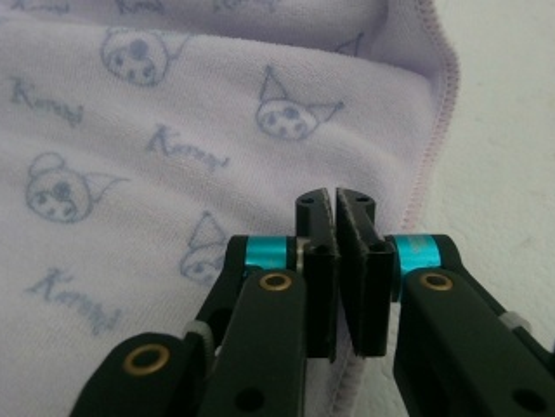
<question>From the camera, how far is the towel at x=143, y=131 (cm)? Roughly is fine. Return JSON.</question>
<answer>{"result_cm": 12}</answer>
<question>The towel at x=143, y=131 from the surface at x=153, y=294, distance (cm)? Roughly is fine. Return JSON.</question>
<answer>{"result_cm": 6}</answer>
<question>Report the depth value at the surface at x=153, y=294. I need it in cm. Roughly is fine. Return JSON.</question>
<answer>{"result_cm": 9}</answer>
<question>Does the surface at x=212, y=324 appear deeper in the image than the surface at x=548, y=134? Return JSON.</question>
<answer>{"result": false}</answer>
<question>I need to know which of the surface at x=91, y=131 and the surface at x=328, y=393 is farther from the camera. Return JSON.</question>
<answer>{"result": "surface at x=91, y=131"}</answer>
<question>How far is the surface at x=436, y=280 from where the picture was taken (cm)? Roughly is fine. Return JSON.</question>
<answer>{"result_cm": 7}</answer>
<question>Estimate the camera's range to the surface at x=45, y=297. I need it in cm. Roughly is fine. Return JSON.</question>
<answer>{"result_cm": 9}</answer>
